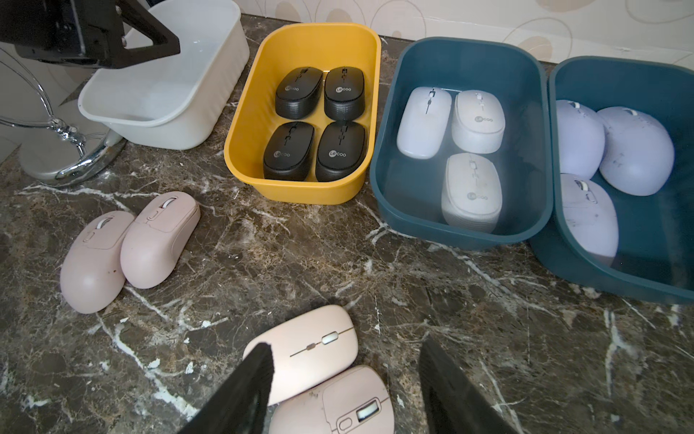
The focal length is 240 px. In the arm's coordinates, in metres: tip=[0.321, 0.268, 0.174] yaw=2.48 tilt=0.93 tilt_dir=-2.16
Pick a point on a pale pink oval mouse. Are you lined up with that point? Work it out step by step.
Pale pink oval mouse: pixel (92, 279)
Spot straight below the gripper: (362, 349)
Error right in the image ≈ -0.282 m
Error up in the image ≈ 0.059 m
Image right, in the arm's axes = (cos(yaw), sin(yaw)) = (cos(2.48), sin(2.48)) = (-0.789, 0.614)
Image up, in the arm's axes = (-sin(yaw), cos(yaw)) = (-0.614, -0.789)
Move = error right × image right + error up × image up = -0.282 × (-0.789, 0.614) + 0.059 × (-0.614, -0.789) = (0.186, -0.220) m
Goal = tip + move = (0.321, 0.268) + (0.186, -0.220) = (0.507, 0.048) m
Distance to move = √(0.186² + (-0.220)²) = 0.288 m
Lined up (within 0.02 m)? 0.288 ≥ 0.02, so no
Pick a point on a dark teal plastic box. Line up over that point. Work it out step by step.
Dark teal plastic box: pixel (622, 85)
Spot straight below the gripper: (362, 349)
Error right in the image ≈ 0.309 m
Error up in the image ≈ 0.256 m
Image right, in the arm's axes = (cos(yaw), sin(yaw)) = (cos(2.48), sin(2.48)) = (-0.789, 0.614)
Image up, in the arm's axes = (-sin(yaw), cos(yaw)) = (-0.614, -0.789)
Move = error right × image right + error up × image up = 0.309 × (-0.789, 0.614) + 0.256 × (-0.614, -0.789) = (-0.401, -0.012) m
Goal = tip + move = (0.321, 0.268) + (-0.401, -0.012) = (-0.080, 0.256) m
Distance to move = √((-0.401)² + (-0.012)²) = 0.401 m
Lined up before the move (within 0.02 m)? 0.401 ≥ 0.02, so no
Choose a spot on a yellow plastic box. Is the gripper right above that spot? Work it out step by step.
Yellow plastic box: pixel (324, 46)
Spot straight below the gripper: (362, 349)
Error right in the image ≈ -0.046 m
Error up in the image ≈ 0.370 m
Image right, in the arm's axes = (cos(yaw), sin(yaw)) = (cos(2.48), sin(2.48)) = (-0.789, 0.614)
Image up, in the arm's axes = (-sin(yaw), cos(yaw)) = (-0.614, -0.789)
Move = error right × image right + error up × image up = -0.046 × (-0.789, 0.614) + 0.370 × (-0.614, -0.789) = (-0.191, -0.320) m
Goal = tip + move = (0.321, 0.268) + (-0.191, -0.320) = (0.130, -0.052) m
Distance to move = √((-0.191)² + (-0.320)²) = 0.373 m
Lined up (within 0.02 m)? 0.373 ≥ 0.02, so no
